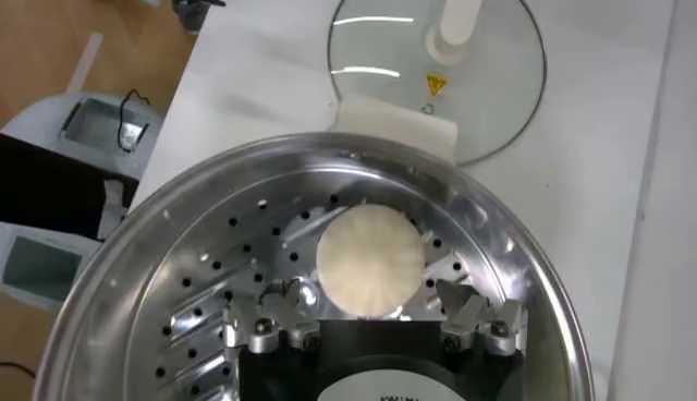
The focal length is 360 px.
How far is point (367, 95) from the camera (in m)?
0.45
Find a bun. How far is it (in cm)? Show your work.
Position in the image: (369, 259)
Opposite edges: (316, 260), (425, 260)
Size in pixels = 425 - 316 = 109 px
True size ≈ 7.2 cm
Distance = focal length · true size / size in pixels = 360 · 7.2 / 109 = 23.8 cm
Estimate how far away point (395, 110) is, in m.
0.24
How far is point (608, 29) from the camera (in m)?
0.49
